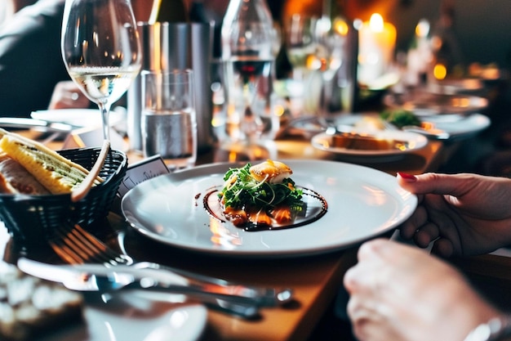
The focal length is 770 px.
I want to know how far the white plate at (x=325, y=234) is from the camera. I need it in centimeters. Approximately 69.1 cm.
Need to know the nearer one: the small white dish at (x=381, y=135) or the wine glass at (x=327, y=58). The small white dish sits closer.
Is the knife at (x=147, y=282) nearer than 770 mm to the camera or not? yes
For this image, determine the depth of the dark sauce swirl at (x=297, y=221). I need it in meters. 0.726 m.
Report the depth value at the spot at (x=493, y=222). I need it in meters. The spot at (x=493, y=222) sits about 0.890 m away.
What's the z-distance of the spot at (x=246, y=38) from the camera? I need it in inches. That's 49.5 in.
